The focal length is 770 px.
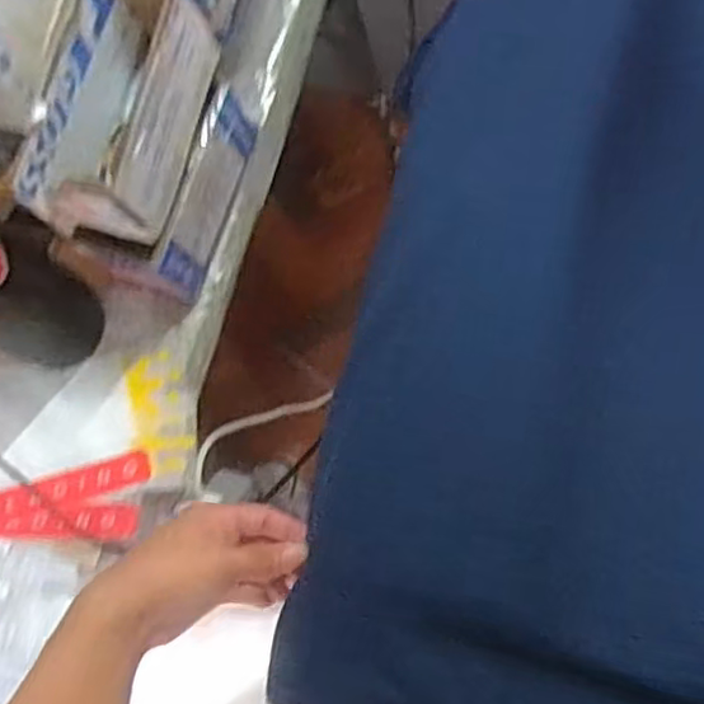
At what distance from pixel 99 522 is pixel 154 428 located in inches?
3.53

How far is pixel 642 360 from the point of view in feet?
1.606

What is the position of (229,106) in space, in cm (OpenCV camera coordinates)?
(-8.7, -18.0, 64.7)

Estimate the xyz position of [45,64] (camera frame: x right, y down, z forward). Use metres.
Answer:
(-0.184, -0.171, 0.547)

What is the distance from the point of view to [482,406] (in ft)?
1.611

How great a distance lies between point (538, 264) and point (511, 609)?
223 millimetres

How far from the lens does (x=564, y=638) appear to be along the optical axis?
456 millimetres

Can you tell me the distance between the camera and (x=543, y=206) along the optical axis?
1.644 ft

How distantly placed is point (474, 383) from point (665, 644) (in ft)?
0.683

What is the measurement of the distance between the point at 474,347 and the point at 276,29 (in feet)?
1.262

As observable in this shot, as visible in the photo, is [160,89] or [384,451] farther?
[160,89]

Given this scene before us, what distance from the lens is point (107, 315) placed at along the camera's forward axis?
697mm

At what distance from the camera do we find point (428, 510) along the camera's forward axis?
47.2cm

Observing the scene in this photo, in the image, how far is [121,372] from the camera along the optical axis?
2.220 ft

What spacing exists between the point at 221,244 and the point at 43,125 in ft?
0.551

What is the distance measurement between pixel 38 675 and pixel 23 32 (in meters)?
0.375

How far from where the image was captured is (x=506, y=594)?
1.523ft

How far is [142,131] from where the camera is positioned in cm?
55.7

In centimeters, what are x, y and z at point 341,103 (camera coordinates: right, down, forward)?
(-0.4, -41.8, 144.7)
